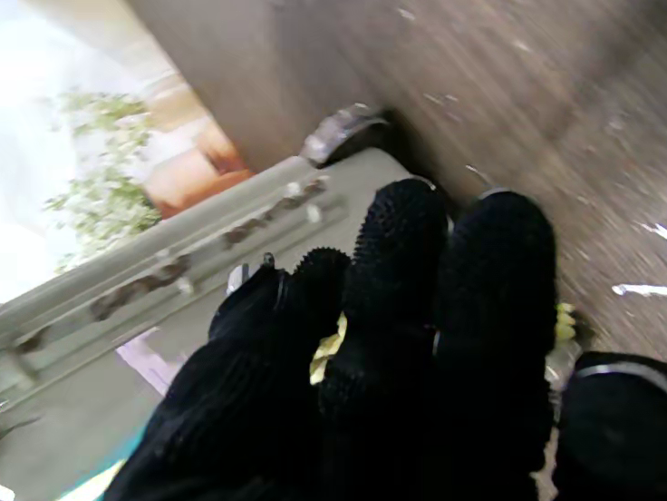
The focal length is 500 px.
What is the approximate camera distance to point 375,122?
10.14 inches

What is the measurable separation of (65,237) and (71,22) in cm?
28.0

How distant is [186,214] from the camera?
23.1 centimetres

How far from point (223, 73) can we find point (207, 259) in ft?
0.942

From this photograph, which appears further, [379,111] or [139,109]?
[139,109]

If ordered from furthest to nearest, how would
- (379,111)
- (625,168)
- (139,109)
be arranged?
(139,109) > (379,111) > (625,168)

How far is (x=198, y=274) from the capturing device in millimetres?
223

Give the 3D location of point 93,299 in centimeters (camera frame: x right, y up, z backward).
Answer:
(-9.9, -2.0, -20.7)

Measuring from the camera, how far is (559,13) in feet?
0.601

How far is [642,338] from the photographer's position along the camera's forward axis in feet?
0.732

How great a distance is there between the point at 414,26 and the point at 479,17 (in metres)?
0.042

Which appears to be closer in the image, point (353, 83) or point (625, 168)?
point (625, 168)

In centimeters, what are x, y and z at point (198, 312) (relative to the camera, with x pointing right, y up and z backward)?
(-6.0, -2.8, -22.1)

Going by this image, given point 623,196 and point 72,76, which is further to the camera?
point 72,76

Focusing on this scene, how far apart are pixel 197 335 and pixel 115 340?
0.033m

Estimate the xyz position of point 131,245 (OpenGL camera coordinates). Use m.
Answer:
(-0.088, 0.002, -0.220)

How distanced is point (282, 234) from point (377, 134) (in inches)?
3.02

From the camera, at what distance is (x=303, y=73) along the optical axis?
0.348 metres

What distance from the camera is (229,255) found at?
22.8 cm

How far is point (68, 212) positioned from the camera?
1.625 feet

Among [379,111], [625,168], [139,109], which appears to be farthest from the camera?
[139,109]

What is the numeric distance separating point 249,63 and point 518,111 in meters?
0.257

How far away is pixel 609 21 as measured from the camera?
17.0cm
